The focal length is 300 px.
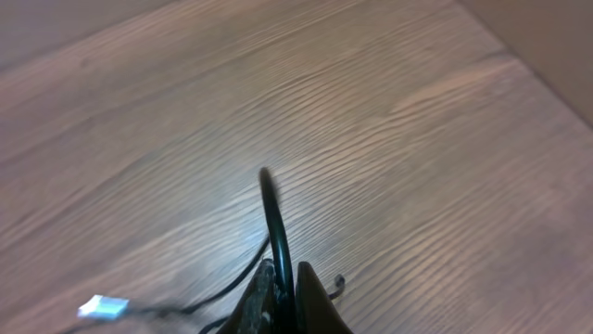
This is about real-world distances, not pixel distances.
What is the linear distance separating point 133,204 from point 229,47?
290 mm

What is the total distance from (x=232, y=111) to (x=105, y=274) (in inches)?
10.83

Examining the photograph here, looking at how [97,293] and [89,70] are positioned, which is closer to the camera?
[97,293]

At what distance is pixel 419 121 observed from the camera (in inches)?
18.20

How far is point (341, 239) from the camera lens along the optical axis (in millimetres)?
397

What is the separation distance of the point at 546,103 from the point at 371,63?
0.288 meters

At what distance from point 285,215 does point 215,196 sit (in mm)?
101

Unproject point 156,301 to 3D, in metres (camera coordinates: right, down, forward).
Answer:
(-0.169, 0.166, 0.366)

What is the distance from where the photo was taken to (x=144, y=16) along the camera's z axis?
522 mm

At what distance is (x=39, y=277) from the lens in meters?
0.372

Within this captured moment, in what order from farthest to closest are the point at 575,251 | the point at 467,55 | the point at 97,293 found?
the point at 467,55 > the point at 575,251 > the point at 97,293

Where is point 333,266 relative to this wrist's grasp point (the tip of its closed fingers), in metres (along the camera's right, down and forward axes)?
(0.051, 0.095, 0.290)

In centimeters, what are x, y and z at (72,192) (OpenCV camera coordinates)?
(-30.5, 3.7, 41.1)

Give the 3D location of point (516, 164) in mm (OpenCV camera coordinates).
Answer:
(330, -1, 440)

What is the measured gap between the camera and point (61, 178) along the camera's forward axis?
417 millimetres

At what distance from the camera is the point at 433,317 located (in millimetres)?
367

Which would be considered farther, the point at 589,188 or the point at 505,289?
the point at 589,188

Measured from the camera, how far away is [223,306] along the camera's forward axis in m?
0.366

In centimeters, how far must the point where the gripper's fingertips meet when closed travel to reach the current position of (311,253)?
30.7

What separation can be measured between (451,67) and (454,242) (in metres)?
0.289

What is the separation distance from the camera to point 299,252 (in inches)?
15.34

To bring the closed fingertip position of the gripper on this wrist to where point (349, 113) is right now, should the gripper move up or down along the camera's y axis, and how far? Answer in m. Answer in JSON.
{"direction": "up", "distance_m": 0.115}

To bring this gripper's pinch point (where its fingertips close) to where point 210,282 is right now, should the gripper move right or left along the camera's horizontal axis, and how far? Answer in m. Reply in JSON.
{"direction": "left", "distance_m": 0.104}

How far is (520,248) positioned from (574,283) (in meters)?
0.073

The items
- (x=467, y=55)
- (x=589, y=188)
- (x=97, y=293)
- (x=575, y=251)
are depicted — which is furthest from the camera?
(x=467, y=55)

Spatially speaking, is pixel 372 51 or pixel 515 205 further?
pixel 372 51

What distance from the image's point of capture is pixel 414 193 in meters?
0.422
